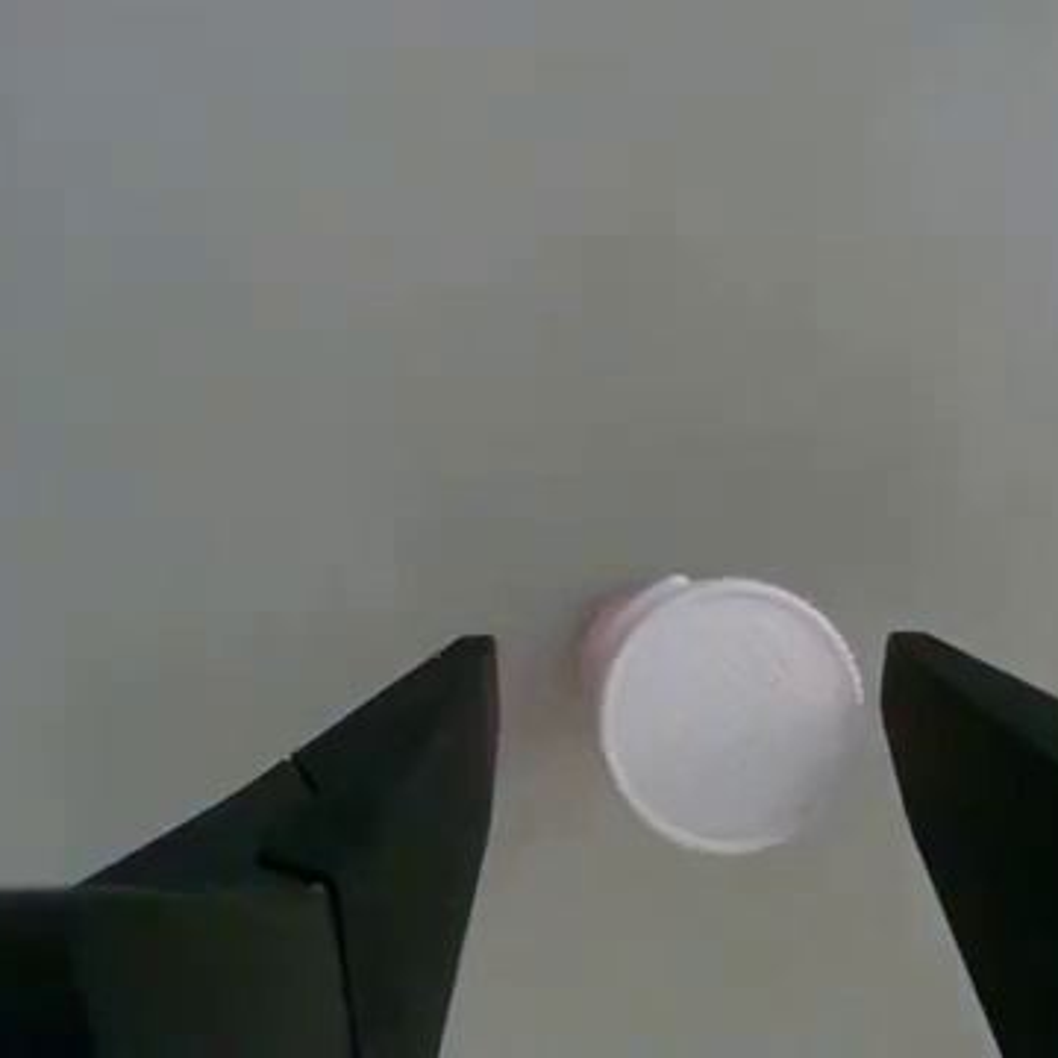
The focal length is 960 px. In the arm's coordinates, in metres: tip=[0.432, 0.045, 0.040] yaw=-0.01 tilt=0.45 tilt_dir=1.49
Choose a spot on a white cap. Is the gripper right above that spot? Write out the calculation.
White cap: pixel (724, 715)
Going straight down, the gripper lands at: (715, 683)
Offset right in the picture ≈ -0.001 m
Offset up in the picture ≈ -0.002 m
Picture right, in the arm's axes = (cos(yaw), sin(yaw)) = (cos(-0.01), sin(-0.01)) = (1.000, -0.010)
Picture up, in the arm's axes = (-sin(yaw), cos(yaw)) = (0.010, 1.000)
Move = offset right × picture right + offset up × picture up = -0.001 × (1.000, -0.010) + (-0.002) × (0.010, 1.000) = (-0.001, -0.002) m
New position = tip + move = (0.432, 0.045) + (-0.001, -0.002) = (0.431, 0.043) m
Distance to move = √((-0.001)² + (-0.002)²) = 0.002 m
Lined up (within 0.02 m)? 0.002 < 0.02, so yes
